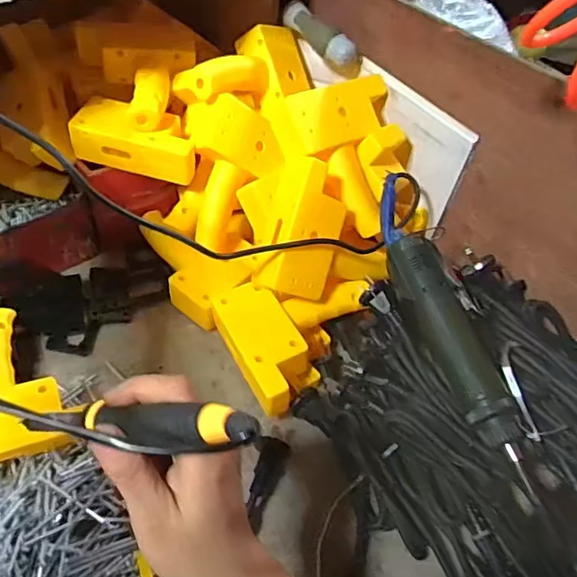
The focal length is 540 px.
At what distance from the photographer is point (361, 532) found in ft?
1.493

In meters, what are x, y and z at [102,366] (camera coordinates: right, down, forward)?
(-0.187, 0.079, 0.544)

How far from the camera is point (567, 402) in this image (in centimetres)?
48.6

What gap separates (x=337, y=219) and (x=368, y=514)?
0.888ft

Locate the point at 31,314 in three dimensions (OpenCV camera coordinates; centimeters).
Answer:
(-27.0, 2.8, 56.6)

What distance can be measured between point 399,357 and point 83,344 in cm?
32.0

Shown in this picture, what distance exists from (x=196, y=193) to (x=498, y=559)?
0.450 m

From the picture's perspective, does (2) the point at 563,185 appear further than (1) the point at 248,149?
No

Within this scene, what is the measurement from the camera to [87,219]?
0.616 metres

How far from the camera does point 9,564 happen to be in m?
0.405

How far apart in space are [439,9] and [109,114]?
0.429 metres

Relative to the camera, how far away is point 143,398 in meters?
0.275

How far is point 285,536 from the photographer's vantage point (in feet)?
1.478

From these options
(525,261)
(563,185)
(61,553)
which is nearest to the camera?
(61,553)

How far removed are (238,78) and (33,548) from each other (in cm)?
46.3

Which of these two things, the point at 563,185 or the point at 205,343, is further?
the point at 205,343

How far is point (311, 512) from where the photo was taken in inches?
18.48

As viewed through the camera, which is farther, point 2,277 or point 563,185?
point 2,277

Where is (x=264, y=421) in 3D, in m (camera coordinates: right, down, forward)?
(-0.023, 0.128, 0.517)

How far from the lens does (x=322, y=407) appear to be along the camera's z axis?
0.510 metres

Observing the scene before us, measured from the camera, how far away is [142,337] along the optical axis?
0.570 metres

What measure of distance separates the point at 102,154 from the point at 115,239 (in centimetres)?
12.1

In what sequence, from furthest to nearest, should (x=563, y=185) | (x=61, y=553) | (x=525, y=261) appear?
(x=525, y=261) > (x=563, y=185) > (x=61, y=553)
